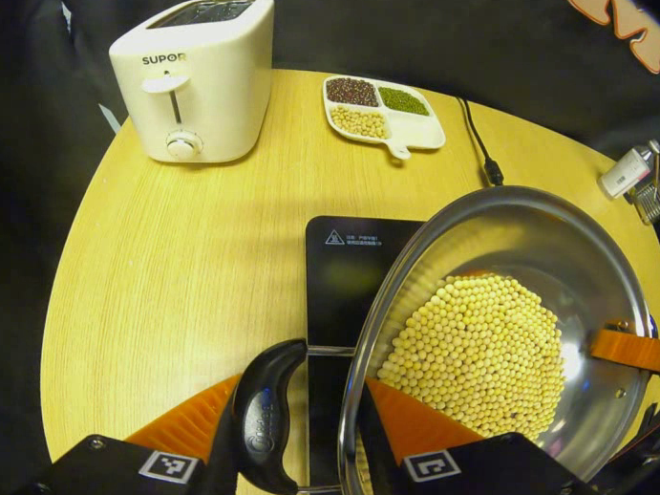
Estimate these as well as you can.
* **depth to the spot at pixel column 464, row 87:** 41.5 cm
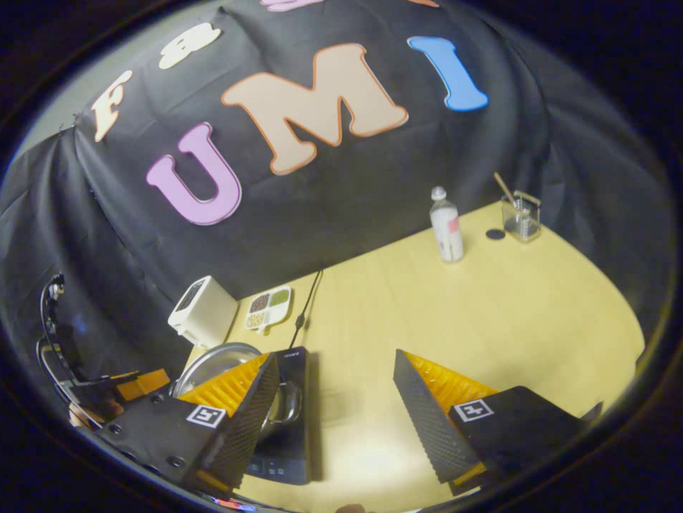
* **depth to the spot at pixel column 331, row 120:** 43.0 cm
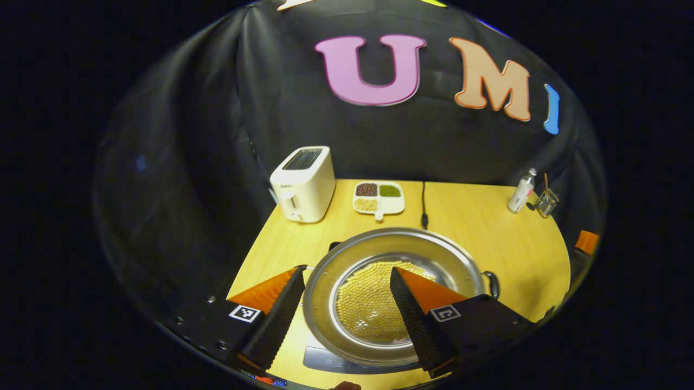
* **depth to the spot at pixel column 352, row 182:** 63.9 cm
